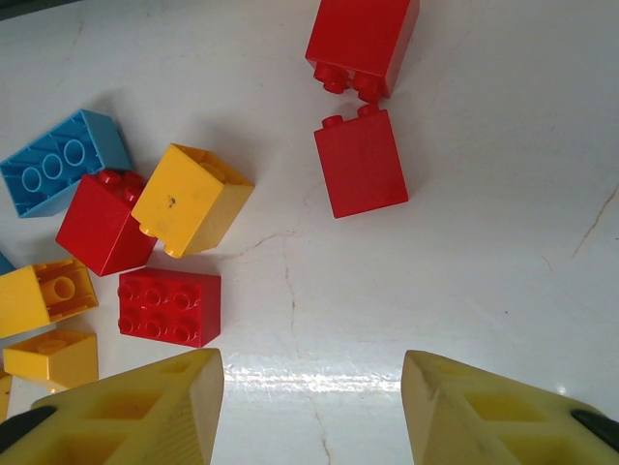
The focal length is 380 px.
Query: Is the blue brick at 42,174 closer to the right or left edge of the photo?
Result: Left
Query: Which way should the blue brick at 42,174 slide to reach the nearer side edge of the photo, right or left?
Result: Left
